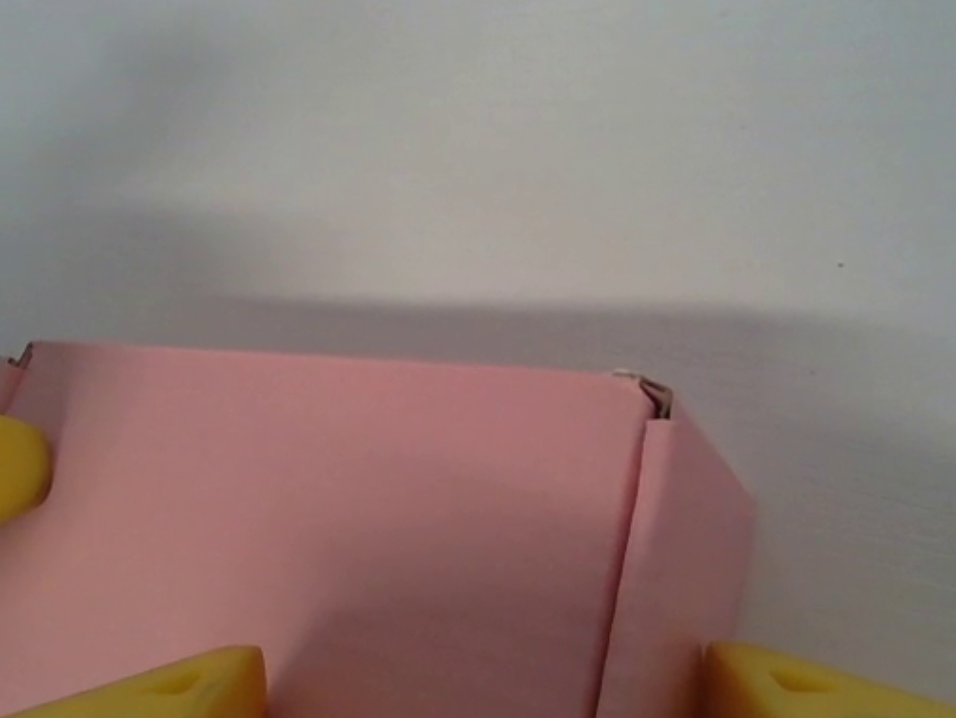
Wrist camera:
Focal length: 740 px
what's the side-to-side gap from the fingers to the paper box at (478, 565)
In centimetres, please. Left: 0.2 centimetres
you need to point at the paper box - up or down in your camera picture? Up
